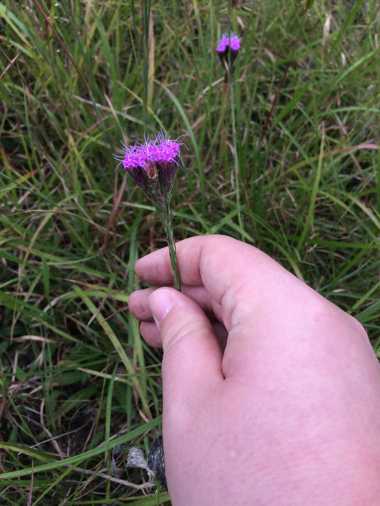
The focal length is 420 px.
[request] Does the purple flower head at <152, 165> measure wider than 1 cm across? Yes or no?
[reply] yes
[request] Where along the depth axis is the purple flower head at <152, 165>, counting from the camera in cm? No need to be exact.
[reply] roughly 18 cm
